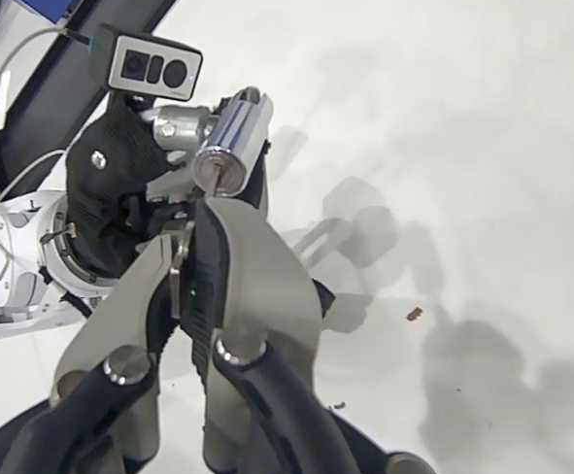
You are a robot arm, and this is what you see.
The small flat grey key at pixel (177, 290) sits 12 cm from the camera.
The white table at pixel (562, 82) sits 33 cm from the camera.
The point at (55, 138) sits 107 cm from the camera.
The point at (268, 22) sits 48 cm from the camera.
